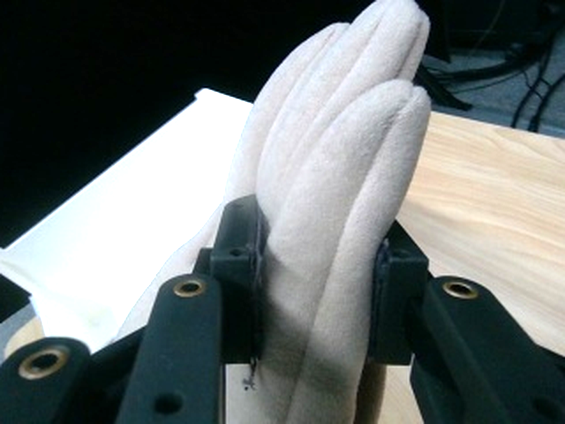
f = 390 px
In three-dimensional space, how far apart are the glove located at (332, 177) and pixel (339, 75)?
2.8 cm
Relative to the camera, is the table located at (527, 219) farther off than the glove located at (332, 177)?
yes
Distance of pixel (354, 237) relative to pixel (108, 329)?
42.4 cm
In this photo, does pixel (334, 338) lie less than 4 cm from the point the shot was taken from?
no
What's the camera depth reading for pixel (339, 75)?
9.1 cm
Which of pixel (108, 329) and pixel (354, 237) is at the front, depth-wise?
pixel (354, 237)
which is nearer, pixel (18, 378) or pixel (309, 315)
pixel (18, 378)
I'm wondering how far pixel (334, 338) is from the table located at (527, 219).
33.5 cm
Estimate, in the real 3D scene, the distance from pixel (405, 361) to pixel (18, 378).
6.9 cm
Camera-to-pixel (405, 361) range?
8.1 cm
